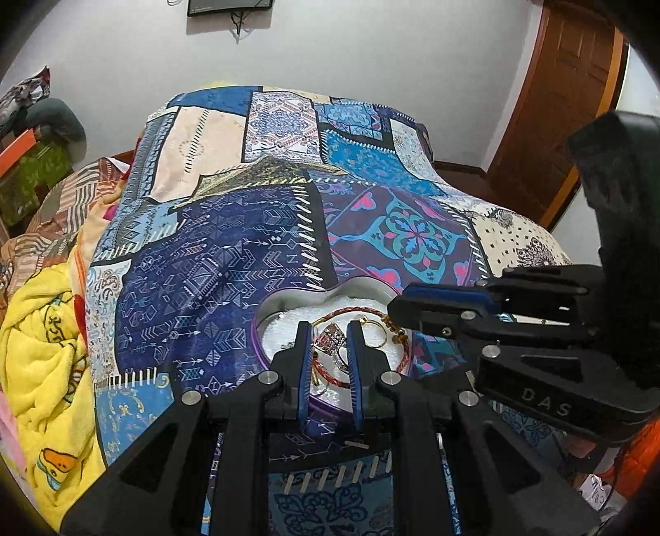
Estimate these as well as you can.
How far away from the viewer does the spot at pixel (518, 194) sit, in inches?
about 60.1 inches
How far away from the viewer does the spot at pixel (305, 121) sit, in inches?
about 21.4 inches
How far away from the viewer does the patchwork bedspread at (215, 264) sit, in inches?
about 7.1 inches
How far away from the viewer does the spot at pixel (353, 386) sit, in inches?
about 3.2 inches
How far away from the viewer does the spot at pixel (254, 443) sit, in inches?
about 2.0 inches
